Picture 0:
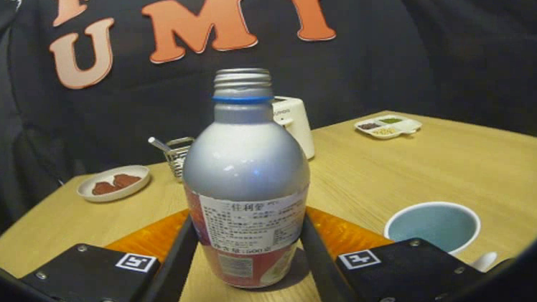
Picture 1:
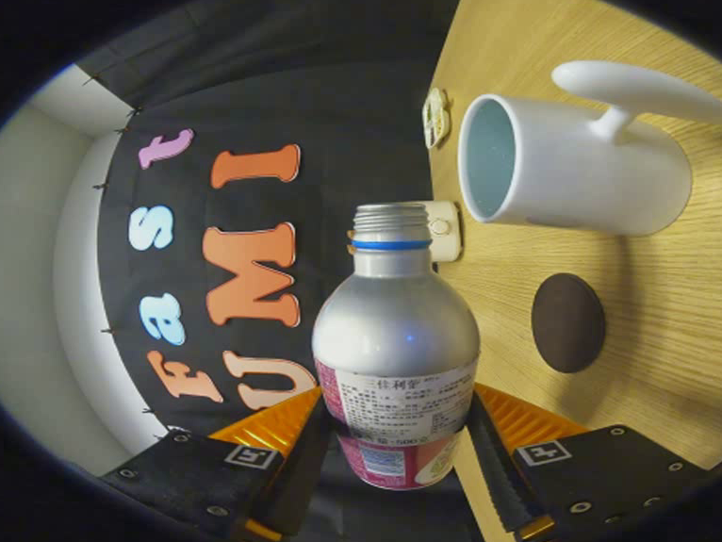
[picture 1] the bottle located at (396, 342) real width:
6.1cm.
